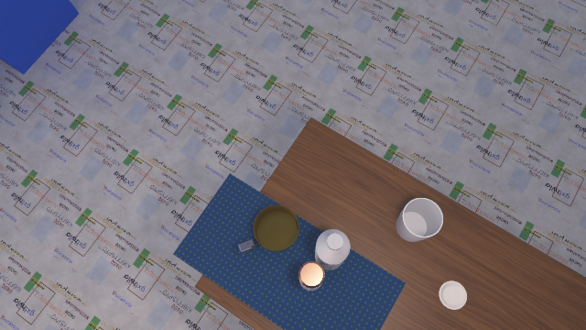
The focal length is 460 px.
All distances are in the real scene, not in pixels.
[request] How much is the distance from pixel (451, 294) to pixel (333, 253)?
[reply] 33.5 centimetres
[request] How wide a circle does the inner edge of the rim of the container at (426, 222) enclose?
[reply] 8.1 centimetres
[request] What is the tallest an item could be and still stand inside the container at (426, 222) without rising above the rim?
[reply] 10.5 centimetres
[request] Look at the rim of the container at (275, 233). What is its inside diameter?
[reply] 10.0 centimetres
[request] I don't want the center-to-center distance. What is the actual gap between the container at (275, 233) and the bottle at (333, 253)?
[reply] 4.7 centimetres
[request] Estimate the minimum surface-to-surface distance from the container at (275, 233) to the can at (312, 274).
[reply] 5.6 centimetres
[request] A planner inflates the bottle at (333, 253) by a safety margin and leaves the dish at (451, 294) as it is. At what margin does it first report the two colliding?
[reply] 22.1 centimetres
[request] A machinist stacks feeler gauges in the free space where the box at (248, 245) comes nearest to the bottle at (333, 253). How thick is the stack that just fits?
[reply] 13.6 centimetres
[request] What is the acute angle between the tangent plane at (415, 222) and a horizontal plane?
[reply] 0°
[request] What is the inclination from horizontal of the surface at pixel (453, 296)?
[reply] 0°
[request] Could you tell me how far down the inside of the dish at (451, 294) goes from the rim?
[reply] 0.8 centimetres
